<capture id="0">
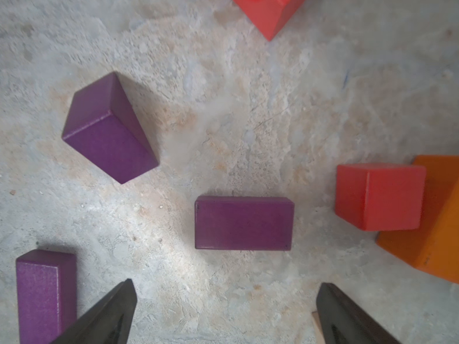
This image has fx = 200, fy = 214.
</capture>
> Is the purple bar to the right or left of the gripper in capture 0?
left
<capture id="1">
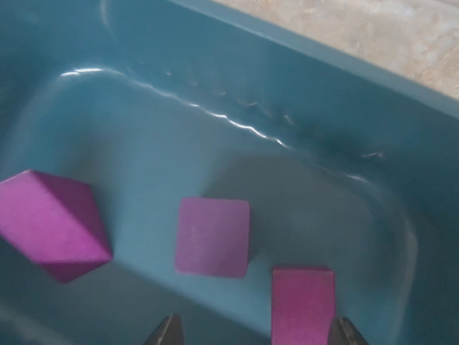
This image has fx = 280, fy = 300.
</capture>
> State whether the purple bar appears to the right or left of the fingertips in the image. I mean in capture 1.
right
